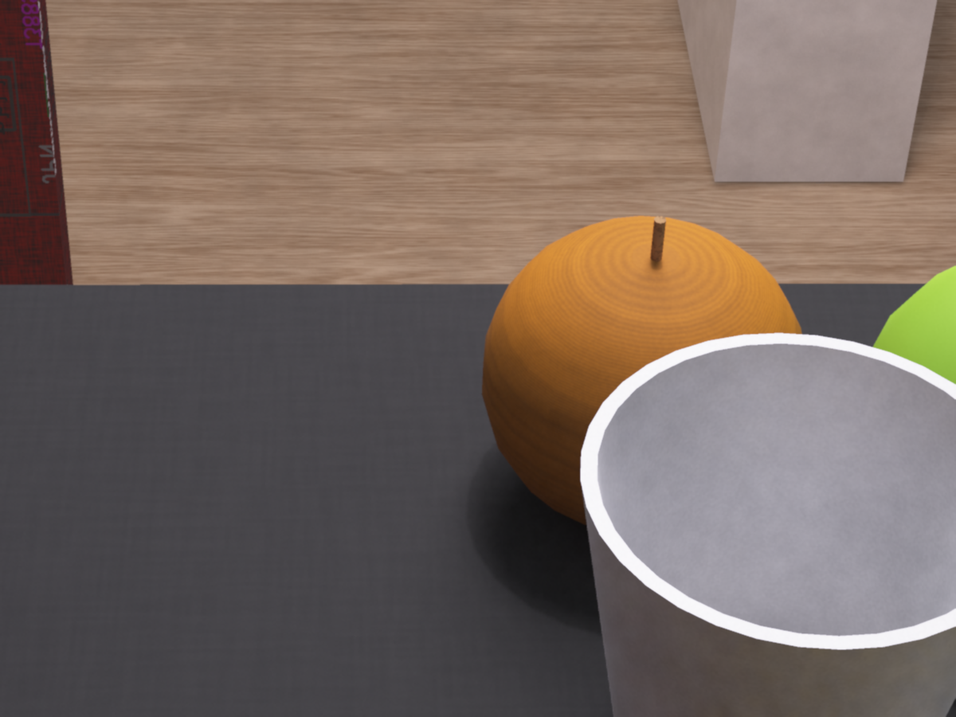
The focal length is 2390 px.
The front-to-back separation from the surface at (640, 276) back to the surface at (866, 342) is 0.09m.
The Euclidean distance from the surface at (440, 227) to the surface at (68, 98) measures 0.36m.
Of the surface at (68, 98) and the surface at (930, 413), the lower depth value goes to the surface at (930, 413).
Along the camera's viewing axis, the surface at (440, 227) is 1.93m out.
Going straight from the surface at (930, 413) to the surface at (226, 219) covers 1.49m.
